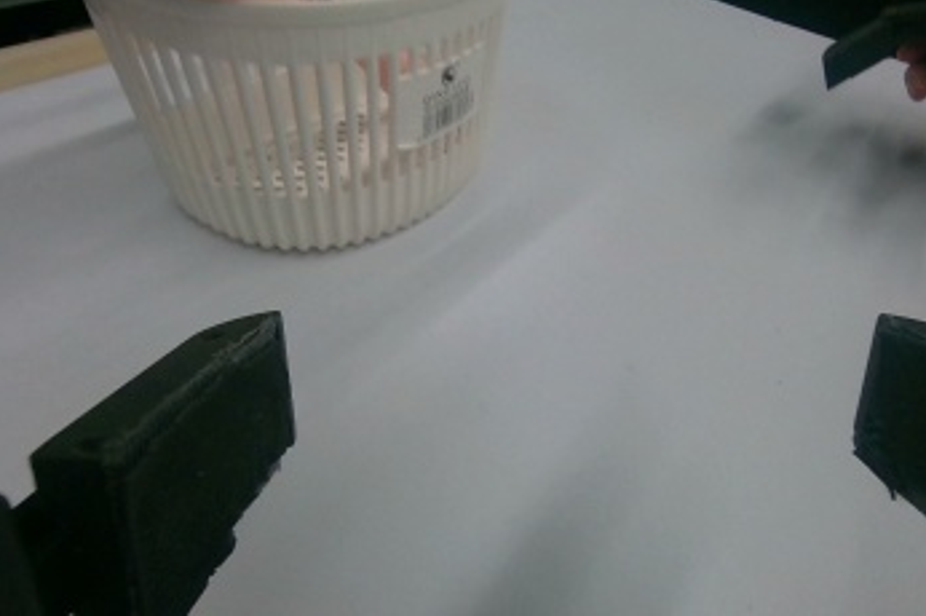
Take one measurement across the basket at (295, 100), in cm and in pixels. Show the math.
Physical size ~ 13.1 cm
Opposite edges: (135, 112), (485, 112)
Size in the image = 485 - 135 = 350 px
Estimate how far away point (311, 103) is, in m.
0.195
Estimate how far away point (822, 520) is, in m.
0.187
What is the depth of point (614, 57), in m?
0.429
